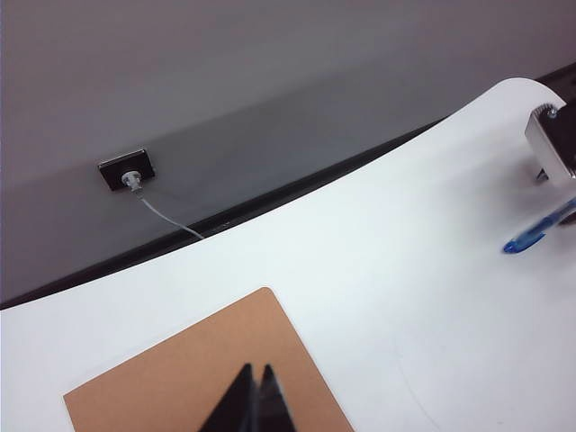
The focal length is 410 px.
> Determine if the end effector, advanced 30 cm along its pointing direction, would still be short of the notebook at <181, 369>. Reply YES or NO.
NO
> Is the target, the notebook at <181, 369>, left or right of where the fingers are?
left
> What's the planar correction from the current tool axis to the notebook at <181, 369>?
left by 8.6 cm / down by 19.2 cm
